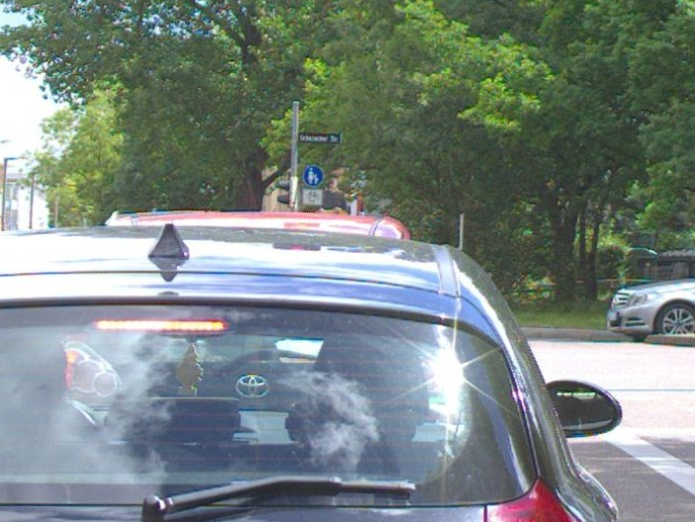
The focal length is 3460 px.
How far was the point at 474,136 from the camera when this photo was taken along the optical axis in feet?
223

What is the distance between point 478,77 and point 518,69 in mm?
929

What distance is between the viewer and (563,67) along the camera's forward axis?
64.2 meters

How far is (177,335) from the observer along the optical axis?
5.52 metres

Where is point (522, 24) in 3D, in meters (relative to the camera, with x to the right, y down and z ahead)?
(3.57, -4.77, 70.33)

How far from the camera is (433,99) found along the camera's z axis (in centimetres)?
6809

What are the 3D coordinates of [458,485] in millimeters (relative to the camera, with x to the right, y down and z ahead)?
(185, 371, 5803)

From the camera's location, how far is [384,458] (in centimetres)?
595

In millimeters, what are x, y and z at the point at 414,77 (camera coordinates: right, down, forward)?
(1331, -3602, 68439)

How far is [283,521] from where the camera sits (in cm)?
536

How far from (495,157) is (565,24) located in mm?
3767

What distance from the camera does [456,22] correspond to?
6477cm

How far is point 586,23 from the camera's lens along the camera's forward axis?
66.3 meters

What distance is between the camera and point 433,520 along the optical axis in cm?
536

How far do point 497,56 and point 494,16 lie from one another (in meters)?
6.23
